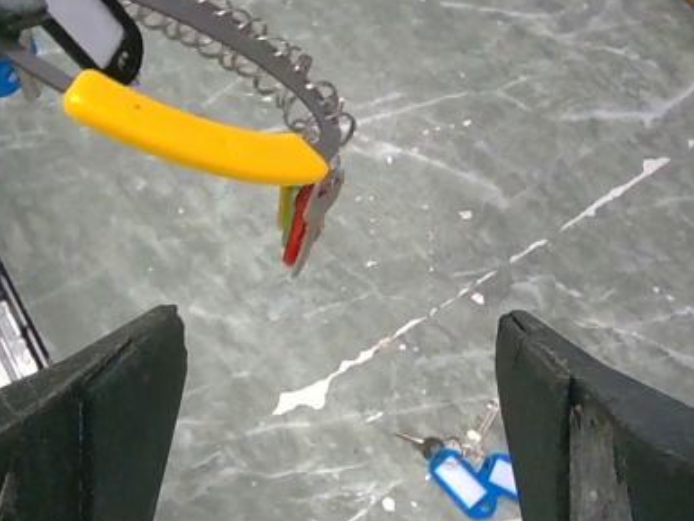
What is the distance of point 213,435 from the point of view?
0.45m

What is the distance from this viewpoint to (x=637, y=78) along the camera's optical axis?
0.52 m

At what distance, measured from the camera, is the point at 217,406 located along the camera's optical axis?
1.477 feet

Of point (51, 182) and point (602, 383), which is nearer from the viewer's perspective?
point (602, 383)

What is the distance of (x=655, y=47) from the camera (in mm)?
525

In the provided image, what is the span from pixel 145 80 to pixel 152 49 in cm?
2.5

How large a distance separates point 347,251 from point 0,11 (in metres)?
0.34

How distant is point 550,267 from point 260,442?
0.22 m

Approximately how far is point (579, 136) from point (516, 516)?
26.4 cm

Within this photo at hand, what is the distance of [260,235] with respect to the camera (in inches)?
18.93

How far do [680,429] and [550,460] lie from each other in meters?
0.03

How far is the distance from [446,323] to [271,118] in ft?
0.62

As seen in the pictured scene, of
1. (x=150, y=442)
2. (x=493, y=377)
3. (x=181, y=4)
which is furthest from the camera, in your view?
(x=493, y=377)

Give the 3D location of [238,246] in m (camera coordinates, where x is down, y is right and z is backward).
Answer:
(-0.010, -0.072, -0.479)

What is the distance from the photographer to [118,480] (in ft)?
0.35

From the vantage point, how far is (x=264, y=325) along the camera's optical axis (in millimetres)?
464

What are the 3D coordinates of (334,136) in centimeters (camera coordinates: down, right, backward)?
(-3.7, -0.4, -21.2)

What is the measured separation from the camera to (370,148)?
1.639ft

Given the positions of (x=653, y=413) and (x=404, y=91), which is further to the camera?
(x=404, y=91)

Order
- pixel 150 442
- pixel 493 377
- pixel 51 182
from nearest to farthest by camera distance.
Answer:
pixel 150 442 < pixel 493 377 < pixel 51 182

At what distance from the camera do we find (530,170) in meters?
0.50

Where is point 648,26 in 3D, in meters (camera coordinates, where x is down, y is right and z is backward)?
(-0.180, 0.232, -0.530)

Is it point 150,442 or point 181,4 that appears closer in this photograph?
point 150,442
